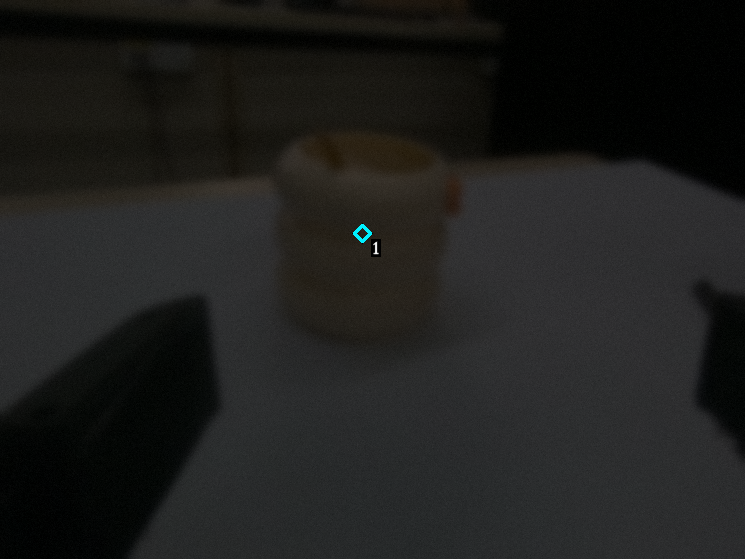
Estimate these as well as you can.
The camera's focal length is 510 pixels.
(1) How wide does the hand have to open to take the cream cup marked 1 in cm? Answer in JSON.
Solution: {"estimate_cm": 9.5}
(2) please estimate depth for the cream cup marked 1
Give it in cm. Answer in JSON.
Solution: {"estimate_cm": 25.5}
